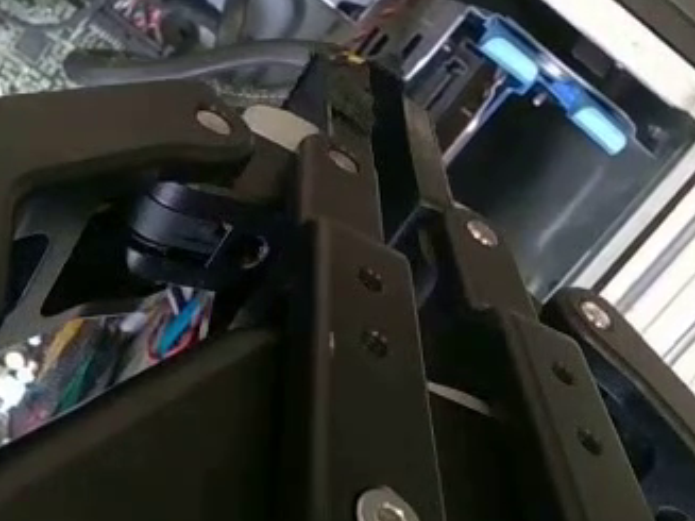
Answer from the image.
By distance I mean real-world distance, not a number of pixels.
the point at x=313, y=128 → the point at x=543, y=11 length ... 112 mm
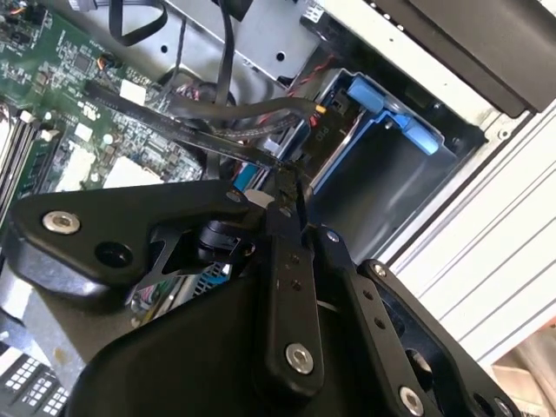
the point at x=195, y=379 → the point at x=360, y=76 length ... 137 mm
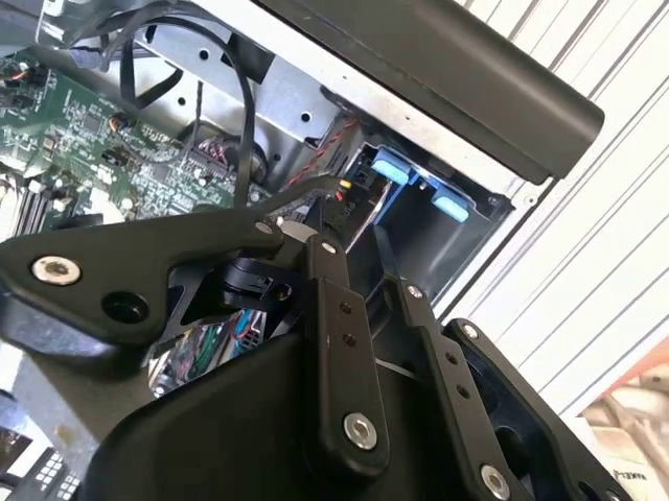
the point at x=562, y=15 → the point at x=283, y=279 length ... 303 mm
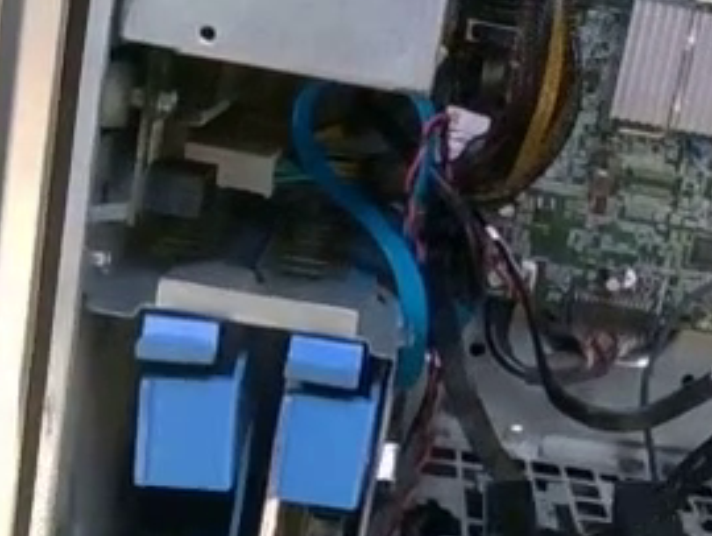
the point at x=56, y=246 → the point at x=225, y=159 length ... 67 mm
